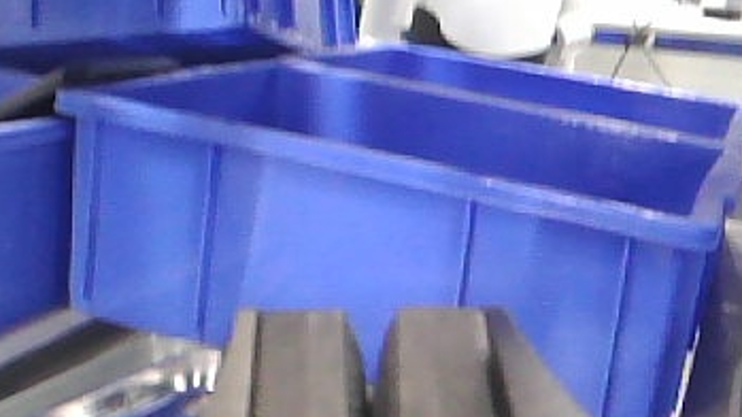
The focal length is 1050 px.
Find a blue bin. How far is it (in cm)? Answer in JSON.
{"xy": [258, 184], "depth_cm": 75.7}
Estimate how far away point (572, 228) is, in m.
0.666
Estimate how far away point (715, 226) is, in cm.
63.6
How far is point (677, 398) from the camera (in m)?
0.677
